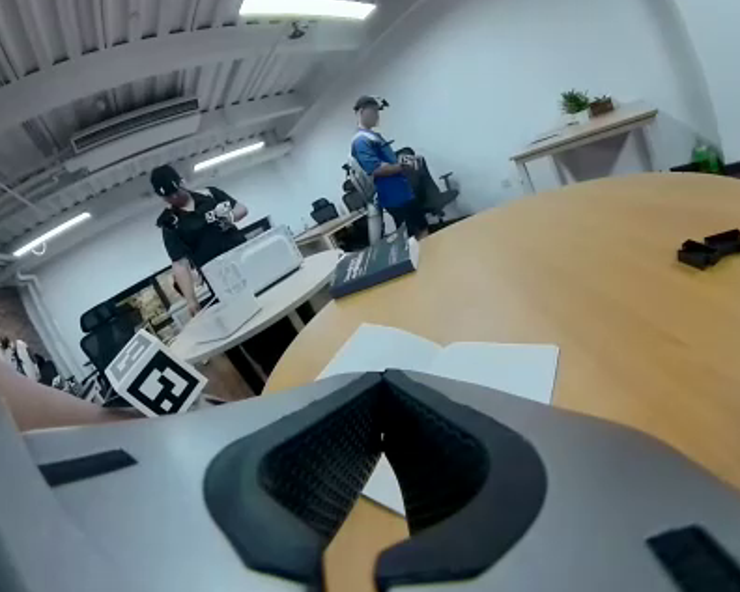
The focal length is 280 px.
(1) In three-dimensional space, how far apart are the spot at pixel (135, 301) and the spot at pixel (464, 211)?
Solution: About 5.43 meters.
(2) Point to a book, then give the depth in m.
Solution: (443, 366), 0.36 meters
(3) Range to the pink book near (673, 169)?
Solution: I can't find the pink book in this picture.
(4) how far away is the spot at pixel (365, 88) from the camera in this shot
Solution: About 3.09 meters.
